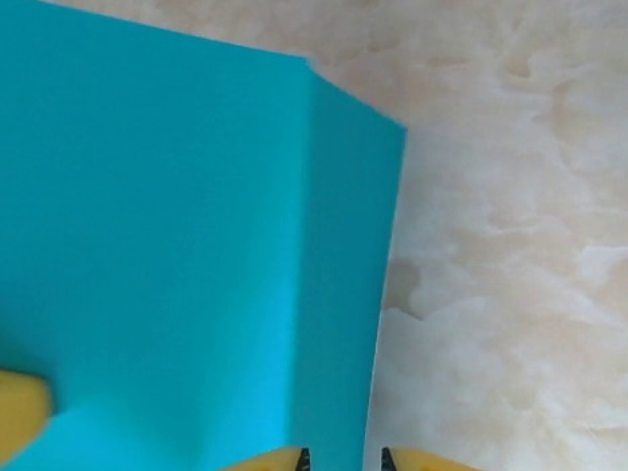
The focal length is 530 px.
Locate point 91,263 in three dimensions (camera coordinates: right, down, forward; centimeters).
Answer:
(-5.7, 0.7, 13.8)

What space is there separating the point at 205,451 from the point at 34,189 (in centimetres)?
8.4

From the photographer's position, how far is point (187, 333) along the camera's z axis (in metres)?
0.14

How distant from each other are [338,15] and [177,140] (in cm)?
18.2

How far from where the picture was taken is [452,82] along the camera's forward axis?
0.763ft

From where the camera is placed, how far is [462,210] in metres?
0.23

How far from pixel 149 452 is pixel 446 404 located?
131mm

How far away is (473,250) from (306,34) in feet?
0.52

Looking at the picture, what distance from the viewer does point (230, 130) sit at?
0.435 ft

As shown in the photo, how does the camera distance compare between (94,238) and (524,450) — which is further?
(524,450)

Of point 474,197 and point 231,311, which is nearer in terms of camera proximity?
point 231,311

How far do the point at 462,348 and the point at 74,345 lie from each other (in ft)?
0.50

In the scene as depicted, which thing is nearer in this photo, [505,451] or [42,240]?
[42,240]

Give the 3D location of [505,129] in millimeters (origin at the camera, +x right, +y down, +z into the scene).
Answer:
(78, -43, 214)

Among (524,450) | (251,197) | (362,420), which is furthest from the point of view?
(362,420)

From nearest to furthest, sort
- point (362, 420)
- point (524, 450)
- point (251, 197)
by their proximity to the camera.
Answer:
point (251, 197) < point (524, 450) < point (362, 420)

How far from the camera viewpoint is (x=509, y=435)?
0.20 m

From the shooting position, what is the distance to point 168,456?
0.15m

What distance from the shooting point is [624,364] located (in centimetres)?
17.6

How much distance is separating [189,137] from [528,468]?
0.576 feet

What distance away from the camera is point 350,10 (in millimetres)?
277

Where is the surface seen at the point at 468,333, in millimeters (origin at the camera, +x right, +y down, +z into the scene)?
(66, 42, 219)

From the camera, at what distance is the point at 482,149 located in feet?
0.72
